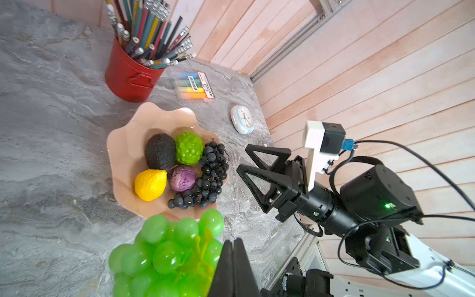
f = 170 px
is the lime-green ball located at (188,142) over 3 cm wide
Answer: yes
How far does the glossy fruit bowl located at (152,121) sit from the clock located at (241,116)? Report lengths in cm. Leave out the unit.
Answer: 32.1
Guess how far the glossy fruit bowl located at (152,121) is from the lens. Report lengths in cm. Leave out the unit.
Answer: 35.8
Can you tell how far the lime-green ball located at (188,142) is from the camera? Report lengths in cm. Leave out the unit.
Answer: 35.7
